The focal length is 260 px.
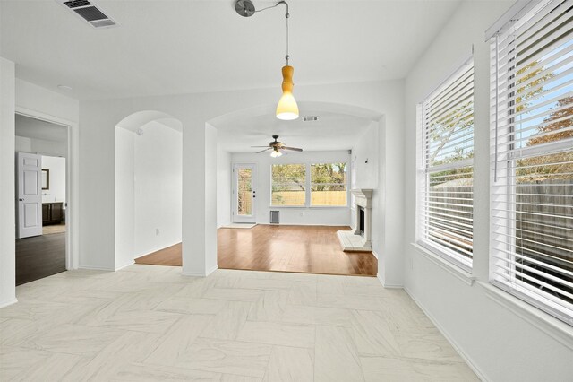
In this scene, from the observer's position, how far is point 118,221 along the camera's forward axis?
4070 mm

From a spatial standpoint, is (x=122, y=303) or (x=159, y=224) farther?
(x=159, y=224)

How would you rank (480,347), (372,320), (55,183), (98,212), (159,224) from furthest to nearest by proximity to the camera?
(55,183)
(159,224)
(98,212)
(372,320)
(480,347)

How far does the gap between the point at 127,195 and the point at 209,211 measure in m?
1.52

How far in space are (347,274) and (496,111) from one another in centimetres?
278

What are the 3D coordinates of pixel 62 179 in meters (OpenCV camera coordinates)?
(-7.23, -0.36, 8.47)

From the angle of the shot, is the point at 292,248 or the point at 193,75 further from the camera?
the point at 292,248

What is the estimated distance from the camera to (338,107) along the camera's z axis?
3531 mm

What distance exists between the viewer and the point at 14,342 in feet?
6.97

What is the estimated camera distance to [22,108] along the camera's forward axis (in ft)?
10.9

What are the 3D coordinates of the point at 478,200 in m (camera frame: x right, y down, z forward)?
(1.30, 0.06, 1.78)

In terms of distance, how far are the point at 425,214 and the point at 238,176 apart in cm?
747

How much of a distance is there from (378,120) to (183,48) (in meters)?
2.56

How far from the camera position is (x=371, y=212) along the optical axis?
17.5ft

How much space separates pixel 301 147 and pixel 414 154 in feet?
17.7

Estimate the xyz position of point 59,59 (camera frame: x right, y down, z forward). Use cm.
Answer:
(-243, -141, 282)

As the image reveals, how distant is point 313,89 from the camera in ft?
11.3

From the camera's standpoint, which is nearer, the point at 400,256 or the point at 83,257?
the point at 400,256

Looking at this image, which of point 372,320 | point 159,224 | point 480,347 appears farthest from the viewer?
point 159,224

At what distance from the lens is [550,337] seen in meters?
1.21

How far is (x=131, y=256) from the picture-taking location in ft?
14.2

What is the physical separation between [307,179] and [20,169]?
25.0 feet

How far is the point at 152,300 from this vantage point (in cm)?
293
